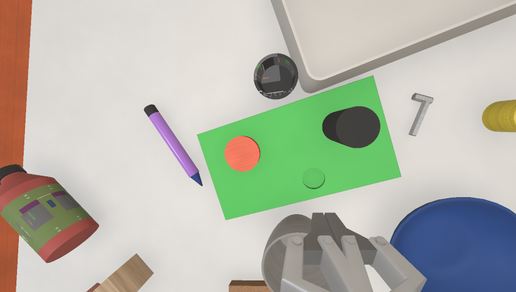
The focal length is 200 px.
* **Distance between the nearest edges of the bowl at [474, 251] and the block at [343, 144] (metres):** 0.035
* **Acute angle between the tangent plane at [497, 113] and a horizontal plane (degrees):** 90
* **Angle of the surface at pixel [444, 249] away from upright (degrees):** 90
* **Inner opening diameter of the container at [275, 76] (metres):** 0.044
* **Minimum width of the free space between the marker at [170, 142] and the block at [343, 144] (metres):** 0.023
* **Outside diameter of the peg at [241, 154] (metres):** 0.043
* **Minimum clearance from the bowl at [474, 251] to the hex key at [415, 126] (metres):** 0.072
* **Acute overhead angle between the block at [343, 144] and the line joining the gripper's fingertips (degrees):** 18
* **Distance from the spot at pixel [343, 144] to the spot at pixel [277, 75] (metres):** 0.129
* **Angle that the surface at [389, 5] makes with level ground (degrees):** 0
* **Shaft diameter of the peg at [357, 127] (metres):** 0.034
